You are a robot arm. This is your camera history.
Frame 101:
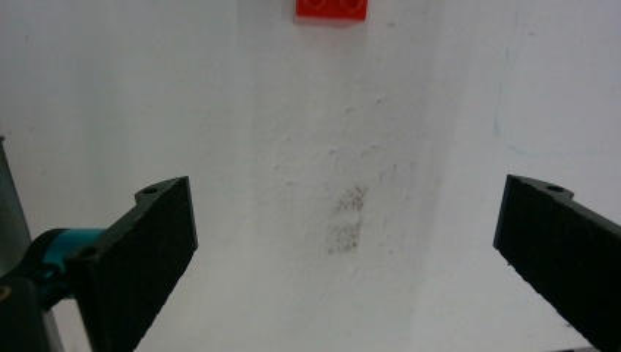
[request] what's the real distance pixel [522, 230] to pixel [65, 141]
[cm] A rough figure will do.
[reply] roughly 23 cm
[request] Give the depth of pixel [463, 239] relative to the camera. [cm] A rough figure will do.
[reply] roughly 24 cm
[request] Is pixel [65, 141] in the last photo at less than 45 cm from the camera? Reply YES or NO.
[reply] YES
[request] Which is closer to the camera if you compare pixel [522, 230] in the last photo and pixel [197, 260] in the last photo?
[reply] pixel [522, 230] in the last photo
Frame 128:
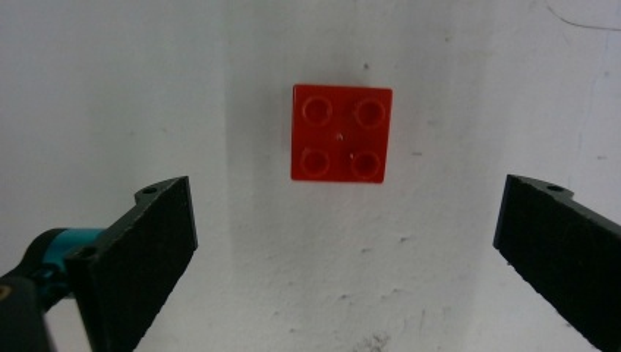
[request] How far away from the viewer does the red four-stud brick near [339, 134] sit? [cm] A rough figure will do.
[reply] roughly 10 cm
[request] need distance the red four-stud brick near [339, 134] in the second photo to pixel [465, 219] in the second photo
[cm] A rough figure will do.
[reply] roughly 9 cm
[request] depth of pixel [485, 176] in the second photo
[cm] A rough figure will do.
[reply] roughly 15 cm
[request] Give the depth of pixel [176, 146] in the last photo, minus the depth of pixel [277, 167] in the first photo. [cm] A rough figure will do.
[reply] -6 cm
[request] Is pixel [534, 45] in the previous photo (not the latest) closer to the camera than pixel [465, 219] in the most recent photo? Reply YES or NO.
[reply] NO
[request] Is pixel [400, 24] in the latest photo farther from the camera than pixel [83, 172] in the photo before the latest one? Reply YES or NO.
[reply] NO
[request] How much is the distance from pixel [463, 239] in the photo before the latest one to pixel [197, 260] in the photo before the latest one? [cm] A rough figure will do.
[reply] roughly 20 cm
